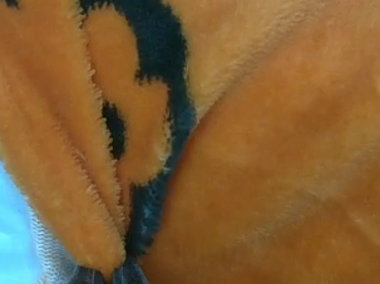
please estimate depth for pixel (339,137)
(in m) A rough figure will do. 0.13
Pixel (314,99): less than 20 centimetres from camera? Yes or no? Yes
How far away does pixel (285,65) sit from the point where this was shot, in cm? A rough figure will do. 13
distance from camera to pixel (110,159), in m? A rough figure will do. 0.13
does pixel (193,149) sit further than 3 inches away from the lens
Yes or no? Yes
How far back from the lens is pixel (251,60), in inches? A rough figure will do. 5
